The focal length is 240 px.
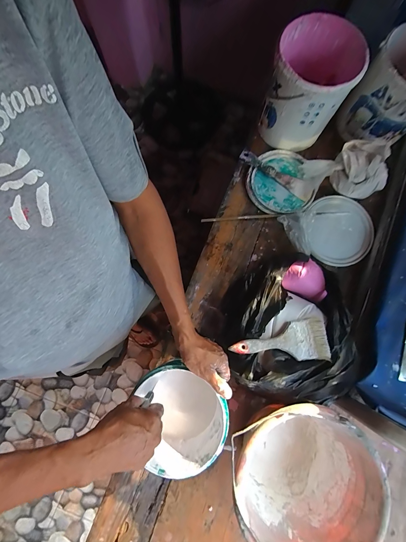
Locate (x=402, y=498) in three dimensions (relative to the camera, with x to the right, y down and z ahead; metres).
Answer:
(0.436, 0.497, 0.535)

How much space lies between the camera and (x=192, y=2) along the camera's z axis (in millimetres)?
893

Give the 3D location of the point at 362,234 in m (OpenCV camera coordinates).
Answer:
(0.407, -0.094, 0.625)

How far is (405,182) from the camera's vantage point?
0.62 metres

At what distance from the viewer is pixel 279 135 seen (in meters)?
0.63

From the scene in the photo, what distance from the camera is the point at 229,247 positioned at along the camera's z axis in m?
0.61

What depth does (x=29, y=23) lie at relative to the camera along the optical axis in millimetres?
143

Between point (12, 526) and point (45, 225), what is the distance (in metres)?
1.71

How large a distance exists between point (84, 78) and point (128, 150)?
0.08 metres

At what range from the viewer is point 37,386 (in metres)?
1.24

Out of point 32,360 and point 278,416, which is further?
point 278,416

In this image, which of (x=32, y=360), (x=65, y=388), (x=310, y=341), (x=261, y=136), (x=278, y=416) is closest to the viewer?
(x=32, y=360)

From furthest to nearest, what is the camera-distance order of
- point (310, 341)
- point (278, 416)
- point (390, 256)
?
1. point (390, 256)
2. point (310, 341)
3. point (278, 416)

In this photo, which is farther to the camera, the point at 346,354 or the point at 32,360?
the point at 346,354

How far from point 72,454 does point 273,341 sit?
1.169ft

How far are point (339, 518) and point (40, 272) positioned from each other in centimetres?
61.5

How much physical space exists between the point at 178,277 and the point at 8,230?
0.22 meters

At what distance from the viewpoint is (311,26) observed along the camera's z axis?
1.696 ft

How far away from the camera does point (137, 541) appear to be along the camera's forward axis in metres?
0.50

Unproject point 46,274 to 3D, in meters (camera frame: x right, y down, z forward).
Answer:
(-0.154, 0.004, 0.241)

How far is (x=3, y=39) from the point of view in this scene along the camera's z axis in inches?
5.53

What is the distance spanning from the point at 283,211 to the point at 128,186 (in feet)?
1.44

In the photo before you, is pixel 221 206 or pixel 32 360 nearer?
pixel 32 360
